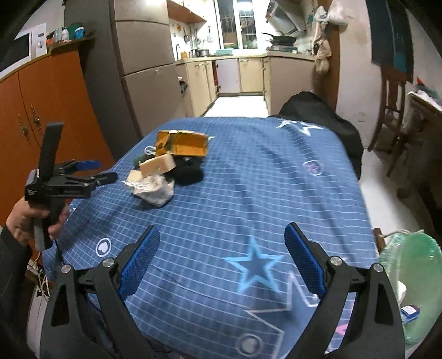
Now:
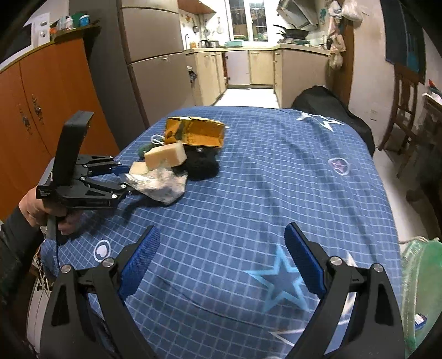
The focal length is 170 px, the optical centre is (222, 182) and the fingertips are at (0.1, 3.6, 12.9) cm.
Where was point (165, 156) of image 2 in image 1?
[157, 164]
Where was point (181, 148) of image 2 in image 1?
[170, 158]
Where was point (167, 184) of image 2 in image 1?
[161, 187]
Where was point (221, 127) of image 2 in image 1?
[205, 138]
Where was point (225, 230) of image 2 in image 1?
[207, 225]
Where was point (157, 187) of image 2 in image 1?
[152, 190]
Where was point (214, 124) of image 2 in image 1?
[199, 136]
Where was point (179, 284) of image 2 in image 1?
[169, 270]
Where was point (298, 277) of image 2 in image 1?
[269, 264]
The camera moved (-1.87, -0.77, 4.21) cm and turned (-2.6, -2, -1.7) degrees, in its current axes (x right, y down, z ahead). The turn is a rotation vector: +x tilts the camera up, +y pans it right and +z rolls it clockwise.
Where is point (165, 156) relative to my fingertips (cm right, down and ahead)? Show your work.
Match in image 1: (157, 164)
Lens distortion: small
Without the rotation = (157, 164) rotated by (2.6, 2, 1.7) degrees = (164, 155)
Parallax in x = 164 − 165 = -1 px, too small to triangulate
Depth ≈ 23.6 cm
Right of the camera ≈ -8.4 cm
Down from the camera ≈ -3.9 cm
Offset = (right, down, depth) − fingertips = (-8.4, -3.9, 23.6) − (0.1, 3.6, 12.9) = (-8.5, -7.5, 10.7) cm
Between the fingers? no
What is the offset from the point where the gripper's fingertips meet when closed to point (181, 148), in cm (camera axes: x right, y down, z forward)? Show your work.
Match in image 1: (170, 158)
Lens distortion: small
Without the rotation = (170, 158) rotated by (2.6, 2, 1.7) degrees = (177, 149)
Parallax in x = 177 − 181 = -4 px, too small to triangulate
Depth ≈ 24.2 cm
Right of the camera ≈ -6.1 cm
Down from the camera ≈ -5.0 cm
Offset = (right, down, depth) − fingertips = (-6.1, -5.0, 24.2) − (0.1, 3.6, 12.9) = (-6.2, -8.6, 11.3) cm
Between the fingers? no
